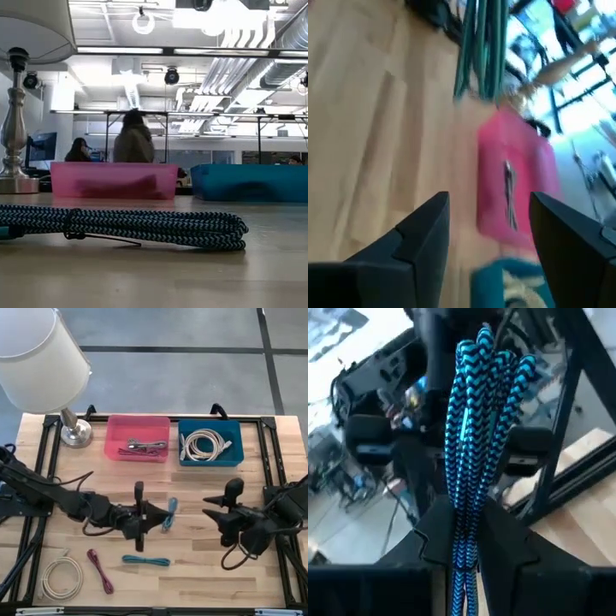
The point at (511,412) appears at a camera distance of 8.6 centimeters.
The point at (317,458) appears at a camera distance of 393.7 centimeters.
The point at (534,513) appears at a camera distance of 57.1 centimeters.
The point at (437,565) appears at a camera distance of 5.7 centimeters.
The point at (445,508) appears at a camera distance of 9.0 centimeters.
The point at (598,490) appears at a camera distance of 53.5 centimeters.
